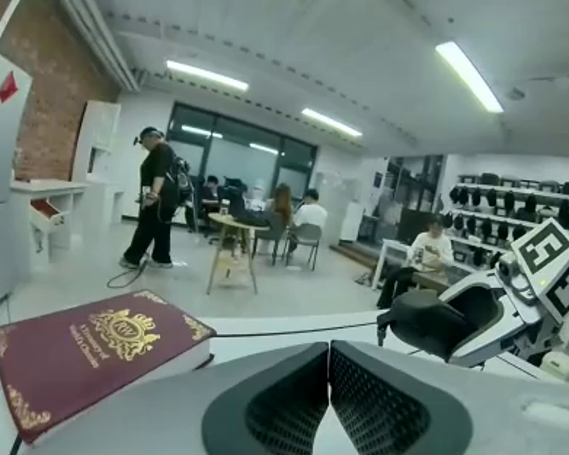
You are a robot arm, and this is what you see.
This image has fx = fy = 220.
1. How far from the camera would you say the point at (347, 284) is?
Looks like 3.03 meters.
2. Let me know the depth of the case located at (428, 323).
0.18 meters.
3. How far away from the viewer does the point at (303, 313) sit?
About 2.07 meters.
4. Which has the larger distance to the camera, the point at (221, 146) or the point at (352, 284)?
My answer is the point at (221, 146).
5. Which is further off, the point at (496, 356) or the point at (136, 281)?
That would be the point at (136, 281).
